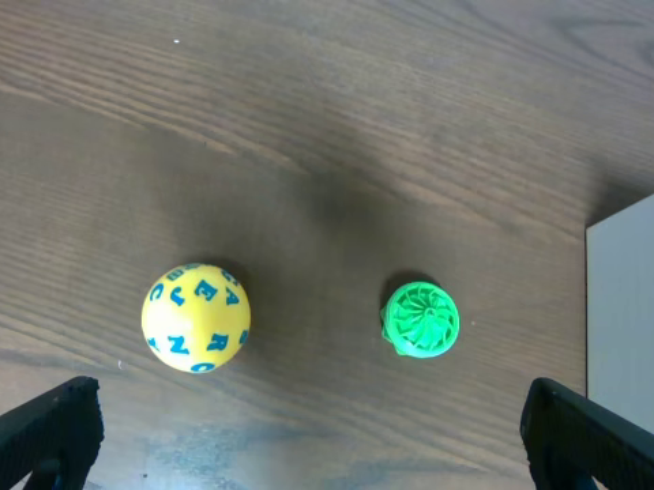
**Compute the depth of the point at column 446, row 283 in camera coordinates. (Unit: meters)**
0.346 m

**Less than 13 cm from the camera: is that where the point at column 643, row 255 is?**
nope

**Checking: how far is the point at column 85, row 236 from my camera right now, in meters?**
0.311 m

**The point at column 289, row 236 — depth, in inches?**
13.3 in

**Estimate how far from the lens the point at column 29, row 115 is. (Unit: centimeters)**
33.5 cm

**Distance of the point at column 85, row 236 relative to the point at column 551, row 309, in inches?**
14.1 in

